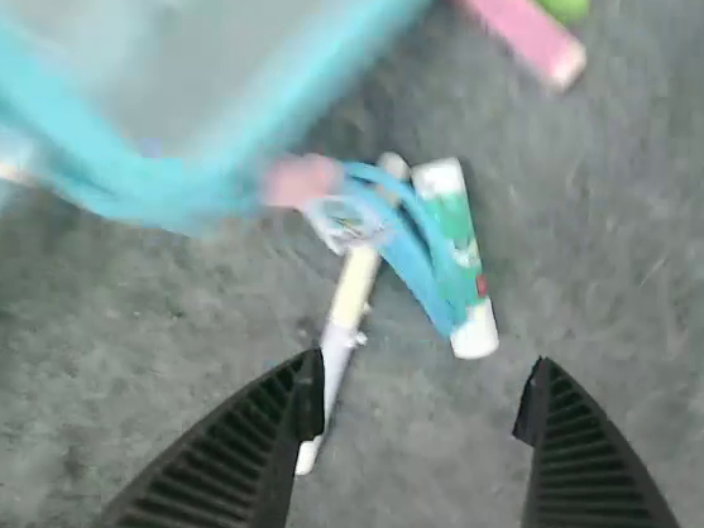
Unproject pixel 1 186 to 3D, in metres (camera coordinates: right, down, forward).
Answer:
(-0.141, -0.031, 0.238)

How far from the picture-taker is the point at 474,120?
0.240 meters

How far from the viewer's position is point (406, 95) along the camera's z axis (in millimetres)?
238

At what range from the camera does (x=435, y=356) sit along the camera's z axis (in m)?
0.252

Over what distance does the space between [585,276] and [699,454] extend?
0.341 ft

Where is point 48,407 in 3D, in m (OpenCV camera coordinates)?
(-0.130, 0.062, 0.250)

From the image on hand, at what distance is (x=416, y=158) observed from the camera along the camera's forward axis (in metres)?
0.241

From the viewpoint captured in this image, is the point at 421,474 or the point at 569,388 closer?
the point at 569,388

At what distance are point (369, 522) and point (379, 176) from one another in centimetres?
15.8

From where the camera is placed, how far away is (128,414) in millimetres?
252

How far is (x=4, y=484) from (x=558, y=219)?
0.269 m

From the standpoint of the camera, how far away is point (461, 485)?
25.9cm

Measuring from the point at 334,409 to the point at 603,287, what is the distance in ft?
0.433

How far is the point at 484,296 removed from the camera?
236mm

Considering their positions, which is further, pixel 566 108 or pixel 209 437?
pixel 566 108

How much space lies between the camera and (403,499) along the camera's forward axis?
0.260m
